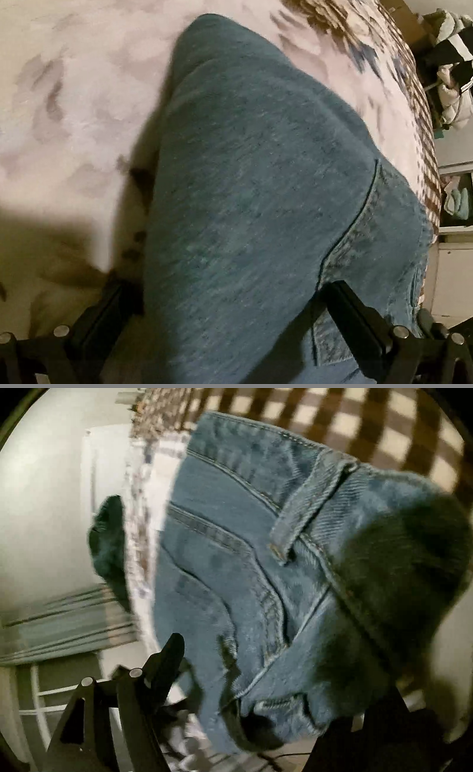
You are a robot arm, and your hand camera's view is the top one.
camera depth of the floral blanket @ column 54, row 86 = 79 millimeters
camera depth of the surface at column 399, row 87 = 249 millimeters
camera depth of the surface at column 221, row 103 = 86 millimeters
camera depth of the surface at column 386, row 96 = 210 millimeters
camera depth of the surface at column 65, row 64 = 80 millimeters
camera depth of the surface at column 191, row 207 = 80 millimeters
